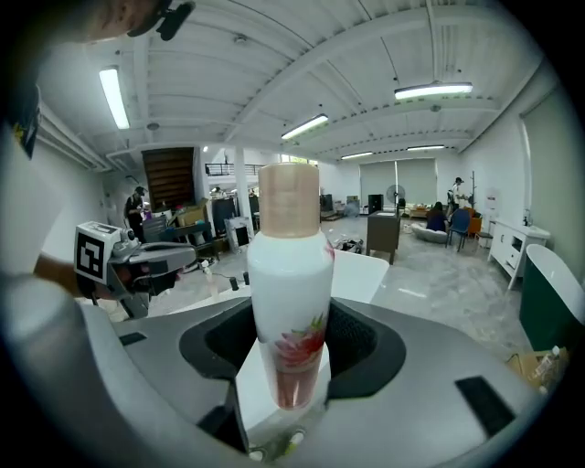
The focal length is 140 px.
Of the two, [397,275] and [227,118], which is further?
[227,118]

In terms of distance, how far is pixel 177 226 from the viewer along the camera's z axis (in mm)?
2513

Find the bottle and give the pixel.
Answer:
[290, 302]

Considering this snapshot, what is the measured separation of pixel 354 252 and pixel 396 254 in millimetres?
834

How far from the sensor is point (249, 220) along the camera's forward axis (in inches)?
135.40

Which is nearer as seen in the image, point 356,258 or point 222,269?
point 356,258

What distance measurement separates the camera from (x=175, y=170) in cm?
291.5

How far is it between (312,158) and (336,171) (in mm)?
1324

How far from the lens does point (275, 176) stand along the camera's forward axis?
0.061 meters

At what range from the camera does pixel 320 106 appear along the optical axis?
2.098m

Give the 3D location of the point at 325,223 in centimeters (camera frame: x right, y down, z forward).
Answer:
(128.5, -27.7, 526.7)

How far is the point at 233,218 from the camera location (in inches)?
124.17

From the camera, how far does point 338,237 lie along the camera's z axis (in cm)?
352.7

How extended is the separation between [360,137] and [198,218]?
4.964m

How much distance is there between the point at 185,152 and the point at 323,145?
4.216 meters

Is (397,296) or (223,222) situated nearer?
(397,296)

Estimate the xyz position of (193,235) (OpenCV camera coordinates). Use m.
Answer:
(-2.441, 0.118, 2.960)

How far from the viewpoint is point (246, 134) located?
300.3cm
